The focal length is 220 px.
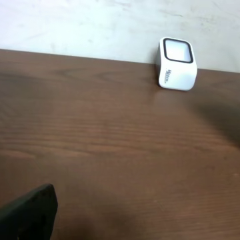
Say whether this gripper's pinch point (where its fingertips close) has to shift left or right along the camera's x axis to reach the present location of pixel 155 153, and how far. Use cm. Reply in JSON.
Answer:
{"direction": "right", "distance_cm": 3.9}

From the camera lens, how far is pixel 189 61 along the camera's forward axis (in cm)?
48.8

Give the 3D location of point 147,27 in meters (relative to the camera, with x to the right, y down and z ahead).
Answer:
(0.072, -0.239, 0.551)

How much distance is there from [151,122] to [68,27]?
32.0 centimetres

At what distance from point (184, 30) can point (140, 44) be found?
4.95 inches

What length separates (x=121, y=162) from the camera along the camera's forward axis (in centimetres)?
31.4

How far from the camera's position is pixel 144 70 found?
567mm

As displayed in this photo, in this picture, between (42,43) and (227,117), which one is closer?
(227,117)

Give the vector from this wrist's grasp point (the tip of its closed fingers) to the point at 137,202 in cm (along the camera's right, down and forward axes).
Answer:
(0.5, 6.7, 17.0)

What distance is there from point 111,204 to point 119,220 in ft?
0.072

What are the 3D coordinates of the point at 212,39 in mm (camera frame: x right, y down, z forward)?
(266, -232, 586)

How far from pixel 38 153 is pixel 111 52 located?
36.3cm

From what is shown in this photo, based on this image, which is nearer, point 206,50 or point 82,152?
point 82,152

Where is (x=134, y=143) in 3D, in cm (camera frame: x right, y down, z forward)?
(2.4, 3.8, 34.8)

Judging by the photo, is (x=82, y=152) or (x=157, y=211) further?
(x=82, y=152)

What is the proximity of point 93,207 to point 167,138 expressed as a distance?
0.557 ft

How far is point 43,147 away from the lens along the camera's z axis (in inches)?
12.73

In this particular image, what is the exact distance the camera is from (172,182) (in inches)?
11.50

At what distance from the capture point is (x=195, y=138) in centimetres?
37.2

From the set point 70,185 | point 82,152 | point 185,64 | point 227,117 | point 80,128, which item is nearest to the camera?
point 70,185

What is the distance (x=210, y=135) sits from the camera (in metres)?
0.384

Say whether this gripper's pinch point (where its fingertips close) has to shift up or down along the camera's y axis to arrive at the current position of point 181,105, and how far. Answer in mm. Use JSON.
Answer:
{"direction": "up", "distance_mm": 65}

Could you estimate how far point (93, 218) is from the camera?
0.245 metres

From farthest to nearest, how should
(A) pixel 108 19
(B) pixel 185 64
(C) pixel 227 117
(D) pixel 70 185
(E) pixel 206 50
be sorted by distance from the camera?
(E) pixel 206 50, (A) pixel 108 19, (B) pixel 185 64, (C) pixel 227 117, (D) pixel 70 185

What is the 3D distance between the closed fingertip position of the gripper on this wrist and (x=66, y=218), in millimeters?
182

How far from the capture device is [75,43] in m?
0.566

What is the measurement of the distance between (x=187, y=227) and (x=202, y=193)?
0.189 ft
